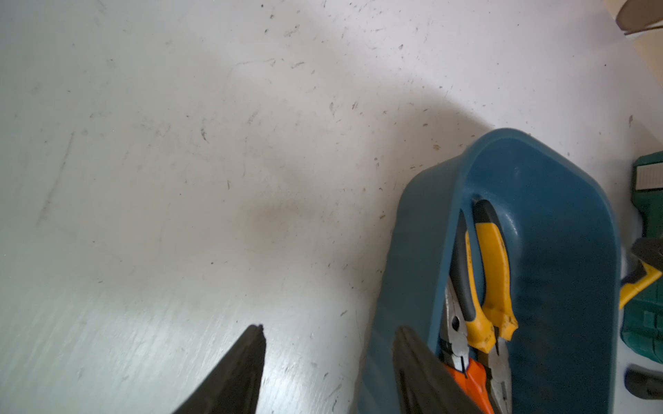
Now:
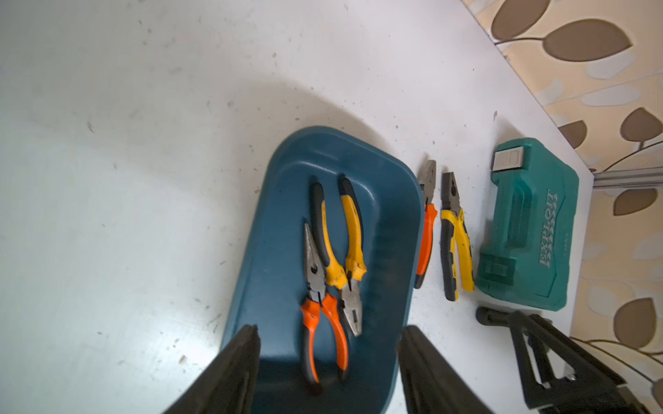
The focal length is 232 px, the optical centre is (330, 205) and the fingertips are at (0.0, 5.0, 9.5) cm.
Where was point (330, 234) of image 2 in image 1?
[474, 276]
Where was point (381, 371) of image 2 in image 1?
out of view
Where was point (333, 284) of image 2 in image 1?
[480, 347]
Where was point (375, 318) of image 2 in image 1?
[526, 393]
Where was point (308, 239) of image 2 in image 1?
[448, 283]
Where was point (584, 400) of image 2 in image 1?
out of view
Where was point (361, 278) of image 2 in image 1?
[510, 337]
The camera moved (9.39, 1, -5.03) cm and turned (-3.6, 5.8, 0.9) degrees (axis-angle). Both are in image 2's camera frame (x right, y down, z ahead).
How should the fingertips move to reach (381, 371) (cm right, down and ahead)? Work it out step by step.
In image 1: out of view, so can't triangulate
Depth by eye ≈ 23.1 cm
Right of the camera ≈ 5.0 cm
Down from the camera ≈ 15.5 cm
From the fingertips = (right, down, depth) − fingertips = (5.0, 15.5, 23.1) − (0.0, 5.0, 9.5) = (5.0, 10.5, 13.6) cm
Between the fingers? no
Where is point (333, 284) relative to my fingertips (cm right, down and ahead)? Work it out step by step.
In image 1: (480, 347)
Lens distortion: small
With the camera's turn undone = (480, 347) rotated by (3.6, -5.8, -0.9) degrees = (446, 319)
Parallax in x = 446 − 333 = 113 px
Pixels from centre = 446 − 330 = 116 px
Depth = (focal length × move right − pixels from centre × move ahead) / parallax = (232 × 9.39 − 116 × (-5.03)) / 113 = (2178.48 − (-583.48)) / 113 = 2761.96 / 113 = 24.4 cm
Right of the camera ≈ 0.3 cm
Down from the camera ≈ 7.8 cm
From the fingertips = (right, down, depth) − fingertips = (0.3, 7.8, 24.4) − (0.0, 5.0, 9.5) = (0.3, 2.8, 14.9) cm
Between the fingers? no
